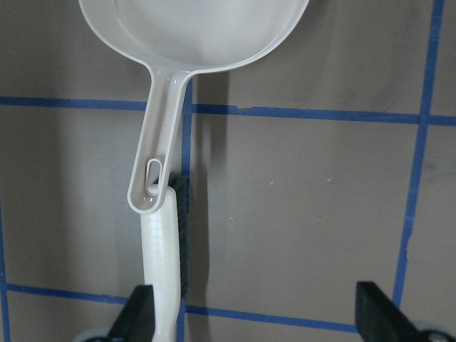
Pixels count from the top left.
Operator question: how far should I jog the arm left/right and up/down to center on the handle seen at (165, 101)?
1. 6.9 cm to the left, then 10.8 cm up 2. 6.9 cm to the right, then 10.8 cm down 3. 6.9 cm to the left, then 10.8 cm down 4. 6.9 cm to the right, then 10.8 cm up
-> 1.
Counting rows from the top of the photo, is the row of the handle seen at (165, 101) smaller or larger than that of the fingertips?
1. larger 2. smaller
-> 2.
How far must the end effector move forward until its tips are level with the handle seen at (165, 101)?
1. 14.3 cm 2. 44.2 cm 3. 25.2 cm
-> 1.
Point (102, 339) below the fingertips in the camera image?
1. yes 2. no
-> 1.
